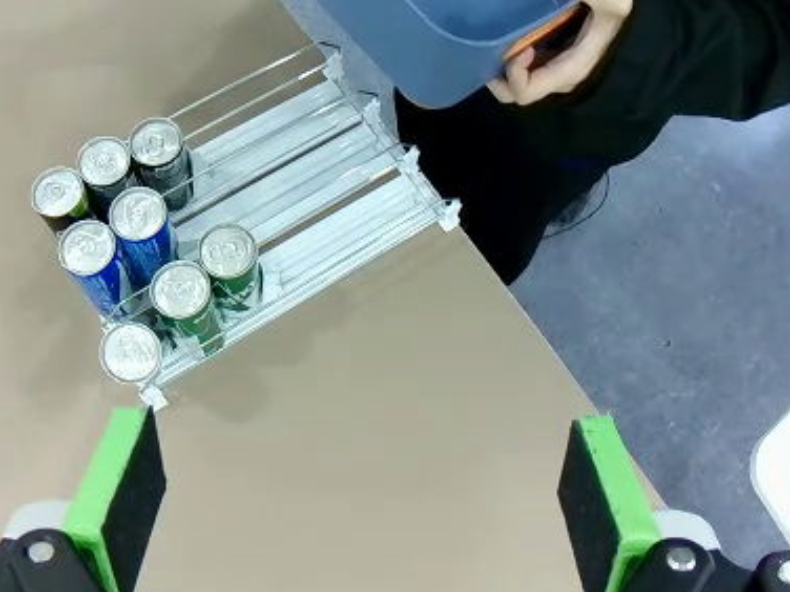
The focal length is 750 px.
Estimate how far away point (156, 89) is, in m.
0.863
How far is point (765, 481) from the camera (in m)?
0.721
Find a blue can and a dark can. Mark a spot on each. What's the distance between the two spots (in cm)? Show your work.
Blue can: at (87, 248), depth ≈ 62.9 cm
Dark can: at (162, 158), depth ≈ 68.9 cm
Offset in the image plane ≈ 9.8 cm
Depth offset = 68.9 - 62.9 = 6.0 cm
Total distance = √(offset in the image plane² + depth offset²) = √(9.8² + 6.0²) = 11.5 cm
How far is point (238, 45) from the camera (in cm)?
89.3
